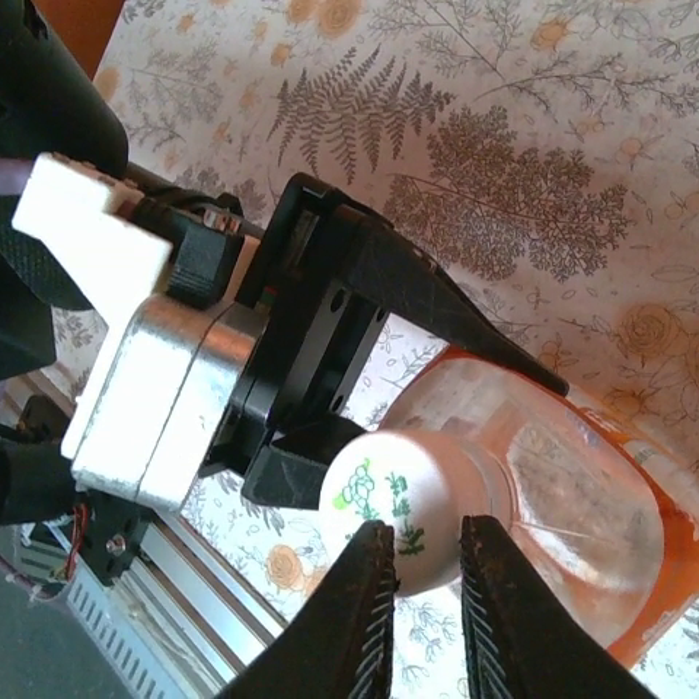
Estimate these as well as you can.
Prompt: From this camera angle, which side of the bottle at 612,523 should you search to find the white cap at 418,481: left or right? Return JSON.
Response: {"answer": "left"}

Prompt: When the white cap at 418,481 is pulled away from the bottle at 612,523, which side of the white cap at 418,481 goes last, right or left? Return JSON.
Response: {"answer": "right"}

